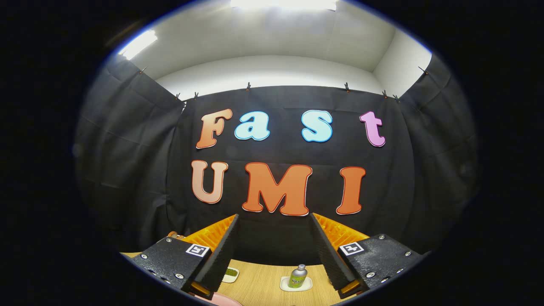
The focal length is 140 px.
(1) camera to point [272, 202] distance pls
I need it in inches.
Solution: around 27.4 inches
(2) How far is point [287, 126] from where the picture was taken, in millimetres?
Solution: around 811 millimetres
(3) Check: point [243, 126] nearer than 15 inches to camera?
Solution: no
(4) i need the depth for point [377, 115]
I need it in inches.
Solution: around 28.8 inches
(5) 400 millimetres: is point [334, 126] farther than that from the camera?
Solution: yes
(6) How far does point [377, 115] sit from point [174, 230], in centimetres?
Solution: around 179.6 centimetres
